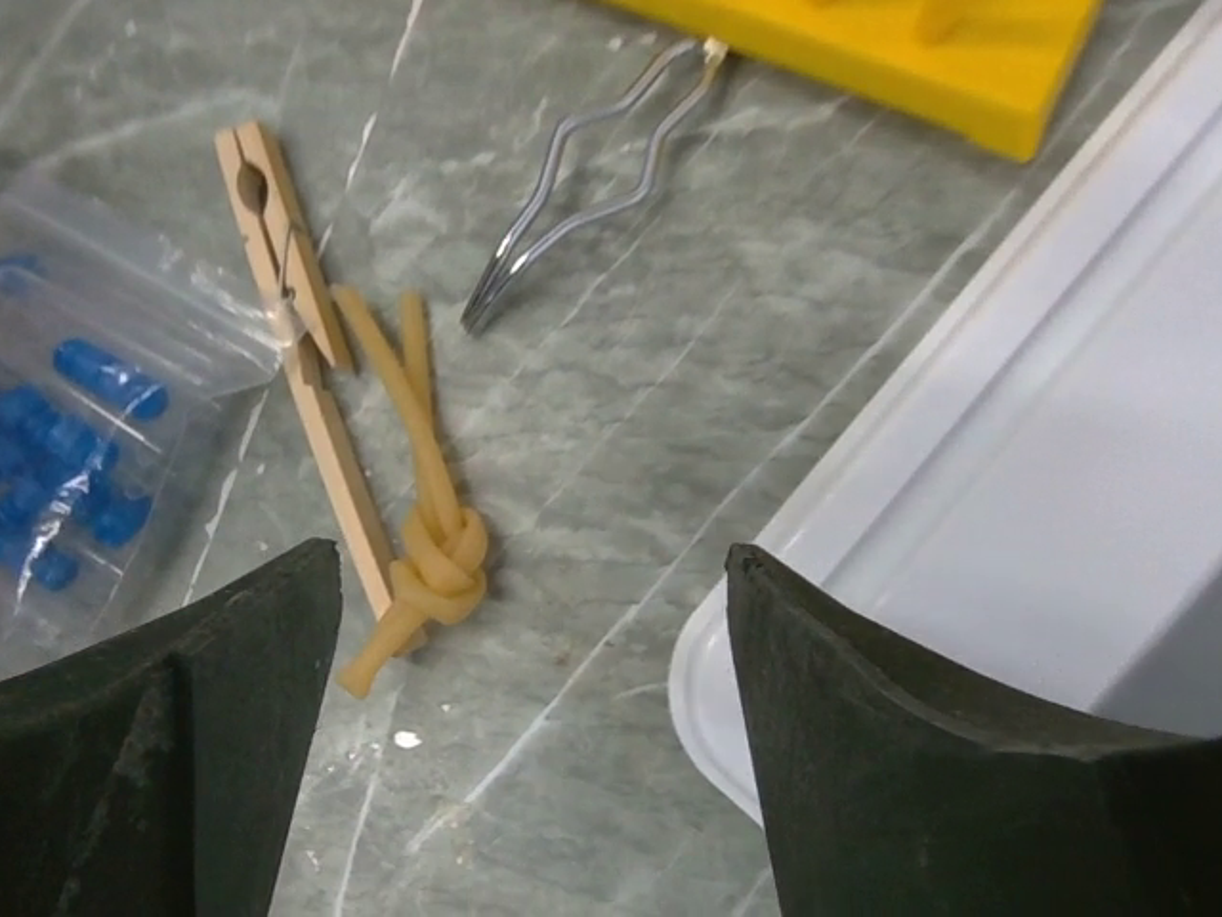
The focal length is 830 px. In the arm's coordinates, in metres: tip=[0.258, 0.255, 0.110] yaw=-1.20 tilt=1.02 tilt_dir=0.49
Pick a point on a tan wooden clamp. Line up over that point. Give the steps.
Tan wooden clamp: at (310, 363)
Where the gripper would land: (603, 564)
Gap right in the picture ≈ -0.089 m
Gap up in the picture ≈ 0.060 m
Picture right, in the arm's axes = (cos(yaw), sin(yaw)) = (cos(-1.20), sin(-1.20)) = (0.362, -0.932)
Picture up, in the arm's axes = (-sin(yaw), cos(yaw)) = (0.932, 0.362)
Move = gap right × picture right + gap up × picture up = -0.089 × (0.362, -0.932) + 0.060 × (0.932, 0.362) = (0.024, 0.105) m
Target = tip + move = (0.258, 0.255) + (0.024, 0.105) = (0.282, 0.360) m
Length of the move = √(0.024² + 0.105²) = 0.108 m
Lined up before the move (within 0.02 m)? 0.108 ≥ 0.02, so no
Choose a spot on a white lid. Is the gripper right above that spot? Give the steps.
White lid: at (1110, 478)
Where the gripper would land: (603, 564)
Gap right in the picture ≈ 0.135 m
Gap up in the picture ≈ 0.022 m
Picture right, in the arm's axes = (cos(yaw), sin(yaw)) = (cos(-1.20), sin(-1.20)) = (0.362, -0.932)
Picture up, in the arm's axes = (-sin(yaw), cos(yaw)) = (0.932, 0.362)
Move = gap right × picture right + gap up × picture up = 0.135 × (0.362, -0.932) + 0.022 × (0.932, 0.362) = (0.069, -0.118) m
Target = tip + move = (0.258, 0.255) + (0.069, -0.118) = (0.327, 0.137) m
Length of the move = √(0.069² + (-0.118)²) = 0.137 m
Lined up (within 0.02 m)? 0.137 ≥ 0.02, so no
